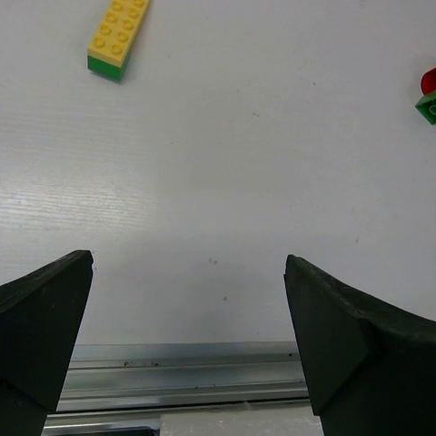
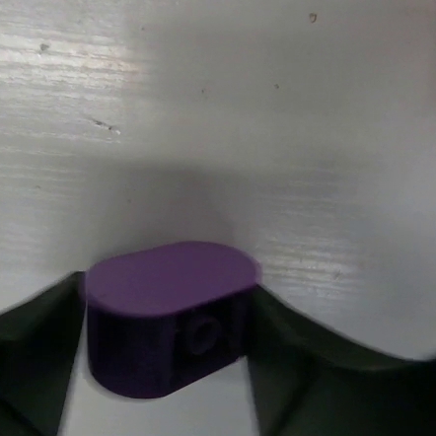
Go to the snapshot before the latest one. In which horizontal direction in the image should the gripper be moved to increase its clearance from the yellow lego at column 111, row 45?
right

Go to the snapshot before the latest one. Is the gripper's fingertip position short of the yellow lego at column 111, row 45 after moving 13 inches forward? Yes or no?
no

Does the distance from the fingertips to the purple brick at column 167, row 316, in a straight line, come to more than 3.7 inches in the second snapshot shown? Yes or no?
no

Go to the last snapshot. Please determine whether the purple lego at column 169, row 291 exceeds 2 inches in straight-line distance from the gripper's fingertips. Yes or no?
no

